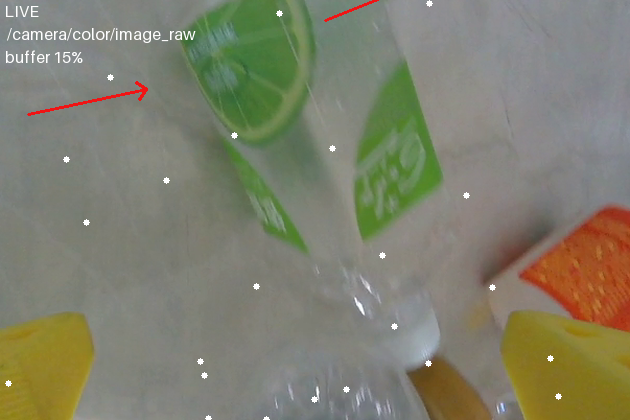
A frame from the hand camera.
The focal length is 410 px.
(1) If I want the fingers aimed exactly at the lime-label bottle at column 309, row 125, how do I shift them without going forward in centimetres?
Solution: 0.4 centimeters right and 3.9 centimeters up
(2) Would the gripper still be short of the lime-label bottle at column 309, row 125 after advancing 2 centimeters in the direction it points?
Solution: Yes
